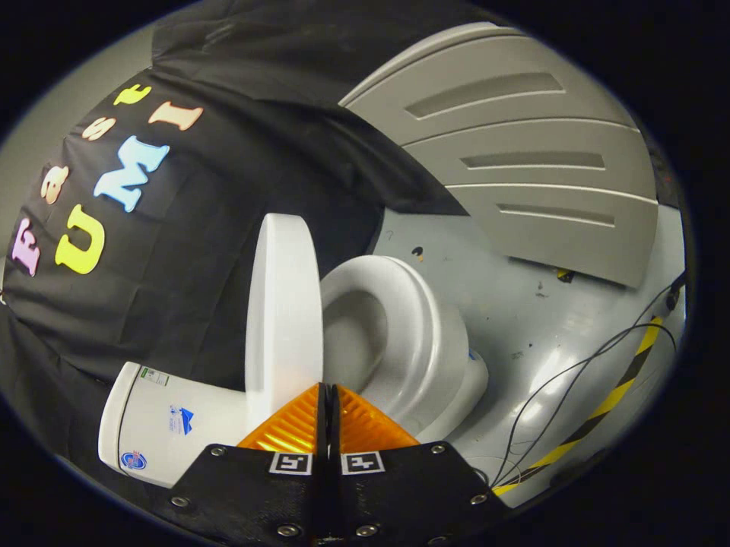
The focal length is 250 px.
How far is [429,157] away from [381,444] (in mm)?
353

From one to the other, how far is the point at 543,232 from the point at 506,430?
0.414 meters

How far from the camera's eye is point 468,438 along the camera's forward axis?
0.370 m

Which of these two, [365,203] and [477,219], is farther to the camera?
[365,203]

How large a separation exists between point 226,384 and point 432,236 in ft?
3.690

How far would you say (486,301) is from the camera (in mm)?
525

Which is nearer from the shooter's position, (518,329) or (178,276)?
(518,329)

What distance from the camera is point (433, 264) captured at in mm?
694

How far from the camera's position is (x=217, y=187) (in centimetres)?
80.1

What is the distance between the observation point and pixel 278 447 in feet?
0.238

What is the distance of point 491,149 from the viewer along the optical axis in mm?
216

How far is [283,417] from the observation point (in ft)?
0.314

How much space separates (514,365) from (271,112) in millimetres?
1227

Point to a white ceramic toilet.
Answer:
(417, 342)

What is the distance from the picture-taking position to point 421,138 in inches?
10.43

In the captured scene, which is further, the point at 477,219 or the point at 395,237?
the point at 395,237

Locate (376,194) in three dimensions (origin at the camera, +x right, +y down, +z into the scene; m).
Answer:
(0.057, -0.406, 1.074)

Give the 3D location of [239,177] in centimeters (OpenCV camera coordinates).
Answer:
(-48.1, -44.9, 83.3)
